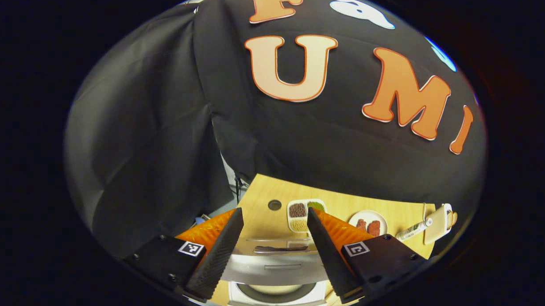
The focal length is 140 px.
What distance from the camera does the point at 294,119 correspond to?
538mm

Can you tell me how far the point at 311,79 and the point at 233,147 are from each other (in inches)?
26.21

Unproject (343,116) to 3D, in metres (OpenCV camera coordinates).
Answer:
(0.242, -0.140, 0.425)

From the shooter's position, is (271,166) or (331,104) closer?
(331,104)

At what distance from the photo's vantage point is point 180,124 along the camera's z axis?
57.4 cm

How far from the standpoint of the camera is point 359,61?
0.279 meters

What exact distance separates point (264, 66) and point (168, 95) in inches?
17.22

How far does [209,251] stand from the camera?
0.065 m

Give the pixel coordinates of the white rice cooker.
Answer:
(274, 299)

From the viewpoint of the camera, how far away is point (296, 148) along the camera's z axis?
619 mm

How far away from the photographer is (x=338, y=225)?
0.100m

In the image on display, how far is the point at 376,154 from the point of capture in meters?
0.421

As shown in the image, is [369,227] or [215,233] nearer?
[215,233]

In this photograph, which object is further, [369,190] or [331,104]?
[369,190]

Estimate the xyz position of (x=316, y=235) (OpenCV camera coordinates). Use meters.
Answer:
(0.041, 0.087, 0.107)

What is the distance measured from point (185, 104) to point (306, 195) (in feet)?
2.501

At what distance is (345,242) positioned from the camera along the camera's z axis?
7.2cm

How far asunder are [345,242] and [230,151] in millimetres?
913
